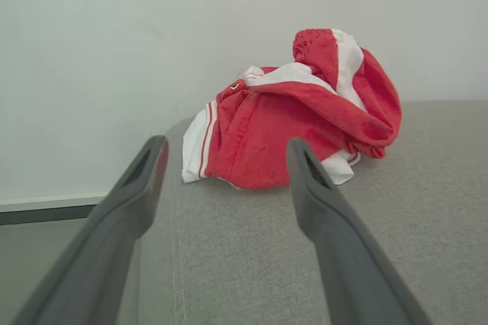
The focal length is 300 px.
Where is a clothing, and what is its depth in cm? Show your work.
Position in the image: (305, 127)
Edge pixels: (222, 179), (380, 65)
Span in pixels = √((380 − 222)² + (179 − 65)²) = 195 px
True span ≈ 20.2 cm
Distance = focal length × true span ÷ span in pixels = 300 × 20.2 ÷ 195 = 31.1 cm
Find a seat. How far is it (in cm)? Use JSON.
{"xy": [483, 189], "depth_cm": 29.5}
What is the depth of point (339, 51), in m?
0.295
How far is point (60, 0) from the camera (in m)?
0.474
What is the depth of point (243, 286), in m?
0.228
